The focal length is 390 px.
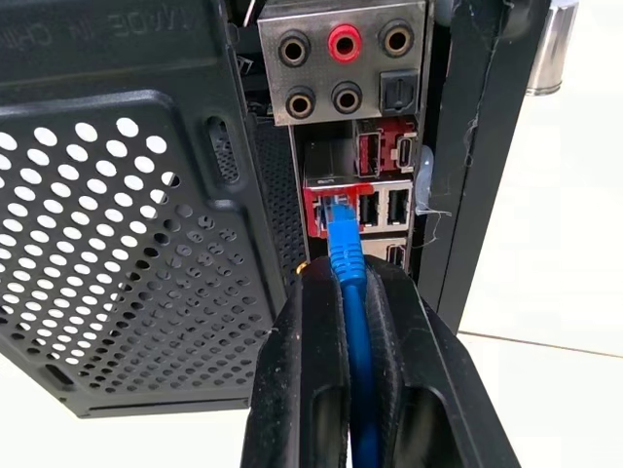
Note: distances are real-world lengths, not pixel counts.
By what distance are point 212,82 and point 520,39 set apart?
75 millimetres

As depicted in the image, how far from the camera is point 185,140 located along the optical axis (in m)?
0.10

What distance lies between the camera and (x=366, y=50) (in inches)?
3.74

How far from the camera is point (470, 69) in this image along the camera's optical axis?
0.10 meters

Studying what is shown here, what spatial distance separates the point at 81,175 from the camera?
0.362 feet

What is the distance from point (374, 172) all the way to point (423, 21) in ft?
0.14

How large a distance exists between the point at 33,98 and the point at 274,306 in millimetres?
103

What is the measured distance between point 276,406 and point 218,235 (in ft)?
0.27

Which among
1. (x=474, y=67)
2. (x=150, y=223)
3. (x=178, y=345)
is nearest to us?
(x=474, y=67)

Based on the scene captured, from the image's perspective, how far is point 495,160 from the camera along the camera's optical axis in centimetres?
11.2

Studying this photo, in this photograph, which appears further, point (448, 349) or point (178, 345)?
point (178, 345)

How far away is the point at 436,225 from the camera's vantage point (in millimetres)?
127

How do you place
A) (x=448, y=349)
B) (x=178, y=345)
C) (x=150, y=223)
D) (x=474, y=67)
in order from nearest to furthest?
(x=448, y=349) < (x=474, y=67) < (x=150, y=223) < (x=178, y=345)

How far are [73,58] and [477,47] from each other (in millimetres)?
96

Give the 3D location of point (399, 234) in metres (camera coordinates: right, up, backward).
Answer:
(0.031, 0.000, -0.128)

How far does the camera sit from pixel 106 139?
0.10 m

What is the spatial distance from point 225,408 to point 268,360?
155mm

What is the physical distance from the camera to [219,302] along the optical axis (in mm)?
152

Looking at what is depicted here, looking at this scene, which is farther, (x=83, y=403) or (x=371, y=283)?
(x=83, y=403)

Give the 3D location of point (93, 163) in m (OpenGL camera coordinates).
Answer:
(-0.060, 0.020, -0.108)

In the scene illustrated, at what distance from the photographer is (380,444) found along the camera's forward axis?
2.46 inches

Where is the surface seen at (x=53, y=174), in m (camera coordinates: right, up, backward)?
(-0.073, 0.017, -0.109)

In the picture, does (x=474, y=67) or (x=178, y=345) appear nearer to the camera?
(x=474, y=67)
